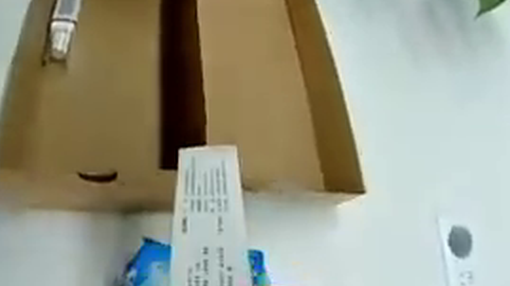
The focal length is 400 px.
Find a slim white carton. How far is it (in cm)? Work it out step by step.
Location: (209, 268)
Edge pixels: (169, 275), (251, 275)
Span in pixels = 251 - 169 = 82 px
True span ~ 2.7 cm
Depth = focal length * true span / span in pixels = 400 * 2.7 / 82 = 13.2 cm
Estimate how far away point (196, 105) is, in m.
0.32
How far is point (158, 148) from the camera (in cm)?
37.0
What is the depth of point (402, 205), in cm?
39.0
